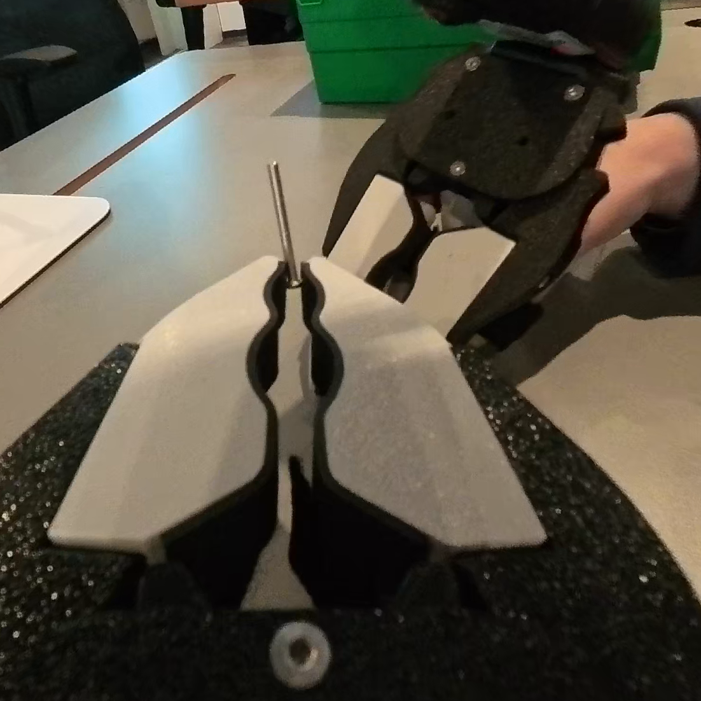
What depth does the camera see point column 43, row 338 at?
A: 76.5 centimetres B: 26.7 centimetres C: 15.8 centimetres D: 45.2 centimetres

B

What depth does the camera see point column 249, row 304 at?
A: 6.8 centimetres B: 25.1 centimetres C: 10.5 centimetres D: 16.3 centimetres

C

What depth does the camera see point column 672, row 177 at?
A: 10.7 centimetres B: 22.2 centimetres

B

